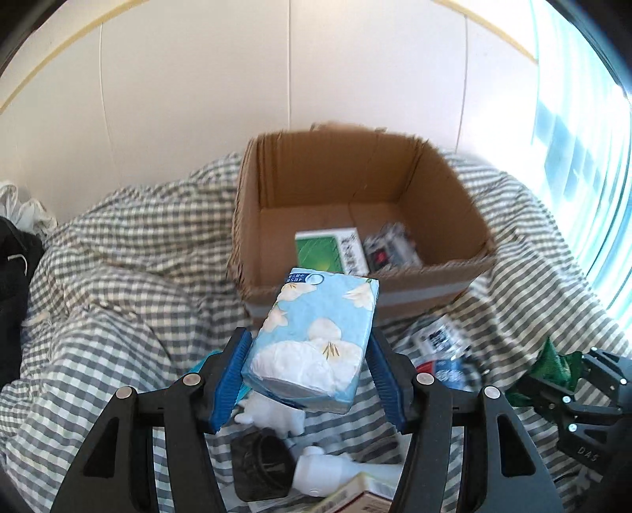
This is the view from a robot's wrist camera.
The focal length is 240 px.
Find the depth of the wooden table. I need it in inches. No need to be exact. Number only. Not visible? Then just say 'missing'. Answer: missing
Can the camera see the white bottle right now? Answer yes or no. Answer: Yes.
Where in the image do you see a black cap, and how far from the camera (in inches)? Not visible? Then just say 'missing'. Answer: (261, 470), 6 inches
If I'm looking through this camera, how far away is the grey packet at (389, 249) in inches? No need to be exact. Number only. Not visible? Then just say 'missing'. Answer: 13
